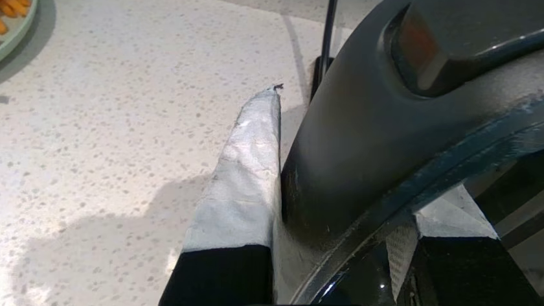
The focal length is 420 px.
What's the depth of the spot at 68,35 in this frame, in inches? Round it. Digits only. 15
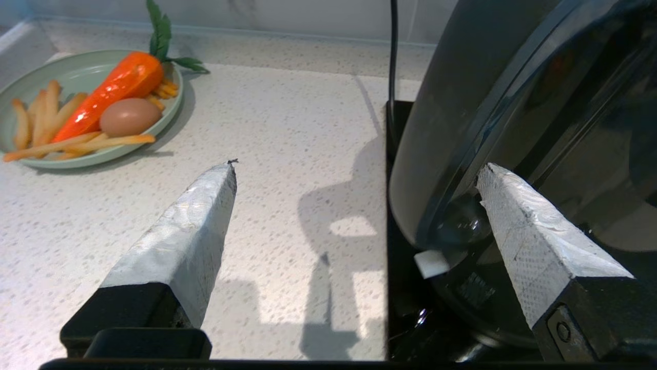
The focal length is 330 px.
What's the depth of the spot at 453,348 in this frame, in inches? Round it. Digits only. 10
